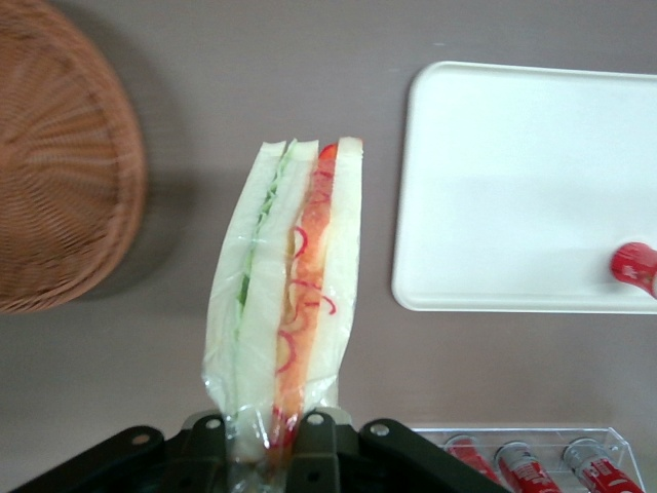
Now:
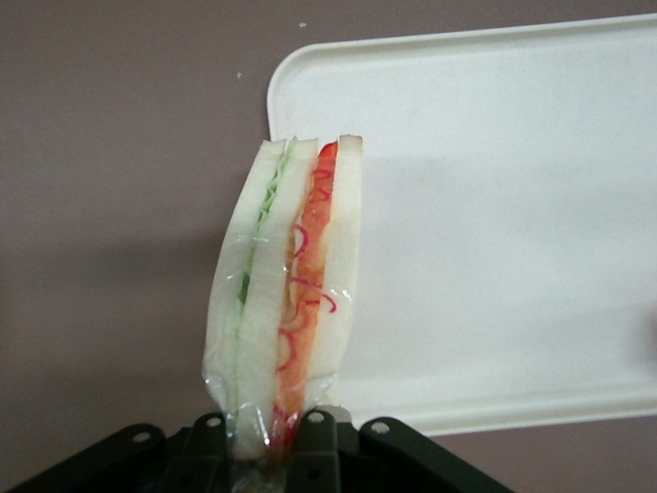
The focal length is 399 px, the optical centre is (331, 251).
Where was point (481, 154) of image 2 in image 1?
[530, 143]
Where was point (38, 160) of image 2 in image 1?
[253, 104]
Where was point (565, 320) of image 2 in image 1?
[556, 253]
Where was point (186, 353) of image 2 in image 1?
hidden
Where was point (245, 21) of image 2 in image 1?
[404, 33]
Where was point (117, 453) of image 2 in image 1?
on the gripper
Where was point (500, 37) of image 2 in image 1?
[556, 71]
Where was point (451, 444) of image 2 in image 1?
[473, 320]
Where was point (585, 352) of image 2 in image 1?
[563, 274]
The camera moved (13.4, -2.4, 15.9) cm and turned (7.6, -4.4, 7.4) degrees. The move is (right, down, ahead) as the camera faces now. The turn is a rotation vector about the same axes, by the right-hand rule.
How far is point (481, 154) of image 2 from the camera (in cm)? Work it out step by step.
Match in image 1: (530, 143)
Lens distortion: small
With the camera's turn undone = (530, 143) rotated by (-7.6, 4.4, -7.4) degrees = (550, 168)
Disparity in x = 550 - 481 = 69 px
Pixels from centre = 550 - 331 = 219 px
Depth = (focal length * move right - pixels from centre * move ahead) / disparity = (399 * 13.4 - 219 * 15.9) / 69 = (5346.6 - 3482.1) / 69 = 1864.5 / 69 = 27.0 cm
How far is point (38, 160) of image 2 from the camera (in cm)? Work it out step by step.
Match in image 1: (253, 104)
Lens distortion: small
With the camera's turn undone = (253, 104) rotated by (-7.6, 4.4, -7.4) degrees = (273, 172)
Disparity in x = 273 - 38 = 235 px
Pixels from centre = 273 - 331 = -58 px
Depth = (focal length * move right - pixels from centre * move ahead) / disparity = (399 * 13.4 - (-58) * 15.9) / 235 = (5346.6 - (-922.2)) / 235 = 6268.8 / 235 = 26.7 cm
